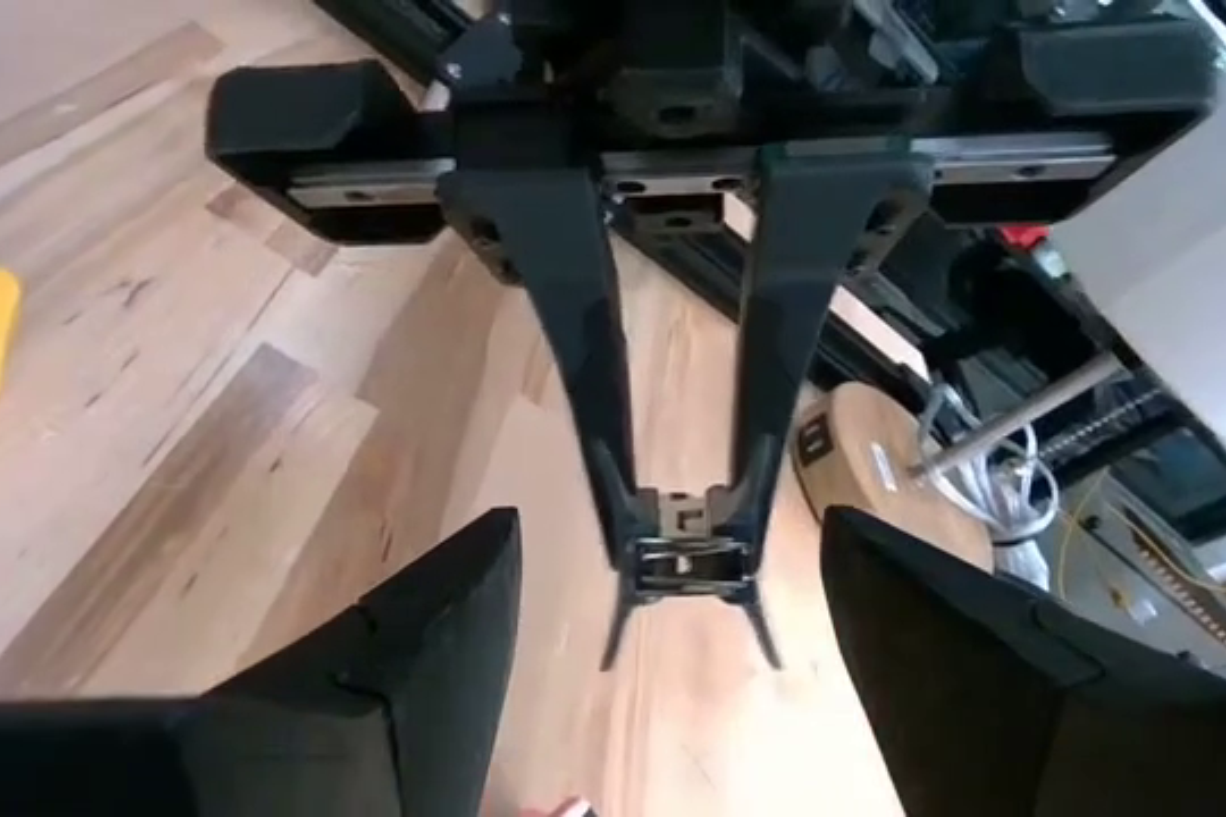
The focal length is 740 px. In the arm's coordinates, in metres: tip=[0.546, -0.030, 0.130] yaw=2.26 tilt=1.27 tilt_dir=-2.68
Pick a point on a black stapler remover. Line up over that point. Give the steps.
Black stapler remover: at (686, 545)
Where the gripper would land: (334, 802)
Offset right in the picture ≈ 0.019 m
Offset up in the picture ≈ 0.020 m
Picture right, in the arm's axes = (cos(yaw), sin(yaw)) = (cos(2.26), sin(2.26)) = (-0.636, 0.772)
Picture up, in the arm's axes = (-sin(yaw), cos(yaw)) = (-0.772, -0.636)
Move = offset right · picture right + offset up · picture up = 0.019 · (-0.636, 0.772) + 0.020 · (-0.772, -0.636) = (-0.028, 0.002) m
Goal = tip + move = (0.546, -0.030) + (-0.028, 0.002) = (0.518, -0.028) m
Distance to move = √((-0.028)² + 0.002²) = 0.028 m
Already lined up (within 0.02 m)? 0.028 ≥ 0.02, so no
